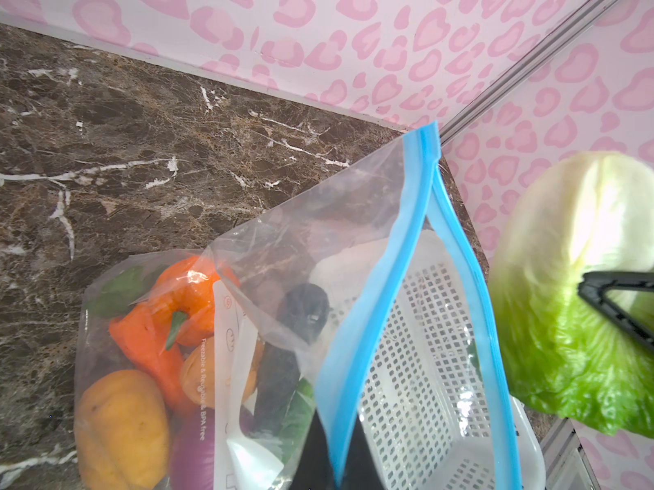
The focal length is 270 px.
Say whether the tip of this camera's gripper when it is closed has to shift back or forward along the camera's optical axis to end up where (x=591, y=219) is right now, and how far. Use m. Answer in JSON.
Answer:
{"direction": "forward", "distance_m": 0.080}

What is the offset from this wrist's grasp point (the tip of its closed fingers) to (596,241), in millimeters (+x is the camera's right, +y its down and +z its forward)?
(175, -53, 81)

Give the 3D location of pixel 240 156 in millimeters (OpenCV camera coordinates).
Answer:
(-130, -124, 416)

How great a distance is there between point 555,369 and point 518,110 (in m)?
0.705

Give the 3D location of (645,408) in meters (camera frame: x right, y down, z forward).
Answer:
(0.211, 0.101, 0.176)

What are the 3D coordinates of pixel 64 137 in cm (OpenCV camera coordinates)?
(-28.7, -11.1, 30.8)

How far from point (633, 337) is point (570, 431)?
26.04 inches

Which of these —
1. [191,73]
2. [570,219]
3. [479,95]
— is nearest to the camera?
[570,219]

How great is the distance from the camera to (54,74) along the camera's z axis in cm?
32.5

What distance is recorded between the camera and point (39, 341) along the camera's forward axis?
24.3cm

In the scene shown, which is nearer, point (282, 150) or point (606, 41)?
point (282, 150)

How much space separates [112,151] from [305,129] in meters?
0.295

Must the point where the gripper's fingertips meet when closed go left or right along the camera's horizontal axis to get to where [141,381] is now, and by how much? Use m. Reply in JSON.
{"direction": "left", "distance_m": 0.150}

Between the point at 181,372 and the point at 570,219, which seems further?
the point at 181,372

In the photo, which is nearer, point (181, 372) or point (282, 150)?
point (181, 372)

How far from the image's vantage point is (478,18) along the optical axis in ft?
1.685

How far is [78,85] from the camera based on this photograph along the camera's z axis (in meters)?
0.334

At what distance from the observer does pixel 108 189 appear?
12.26 inches

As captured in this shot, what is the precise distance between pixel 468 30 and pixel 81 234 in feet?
2.291

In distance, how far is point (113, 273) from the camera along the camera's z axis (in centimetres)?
28.4

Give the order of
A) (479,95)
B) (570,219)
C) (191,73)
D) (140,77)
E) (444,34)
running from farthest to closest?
(479,95) → (444,34) → (191,73) → (140,77) → (570,219)

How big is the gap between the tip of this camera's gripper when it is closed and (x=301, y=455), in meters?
0.030

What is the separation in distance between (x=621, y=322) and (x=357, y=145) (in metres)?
0.487

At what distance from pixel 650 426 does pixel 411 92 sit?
0.646m

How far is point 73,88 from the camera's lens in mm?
330

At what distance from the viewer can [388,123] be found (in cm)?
68.1

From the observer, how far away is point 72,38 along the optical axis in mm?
352
